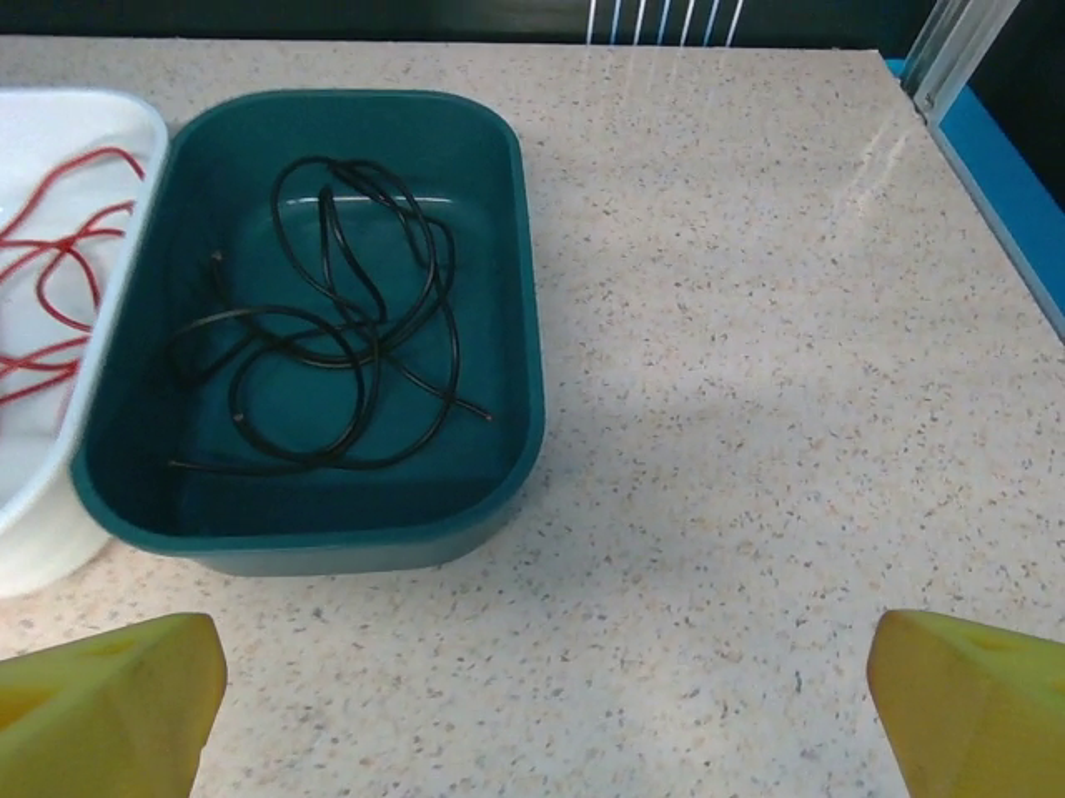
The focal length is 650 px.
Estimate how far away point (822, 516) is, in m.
0.293
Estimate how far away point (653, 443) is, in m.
0.308
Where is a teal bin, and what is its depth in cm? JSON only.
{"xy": [453, 142], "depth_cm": 34.3}
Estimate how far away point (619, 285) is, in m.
0.359
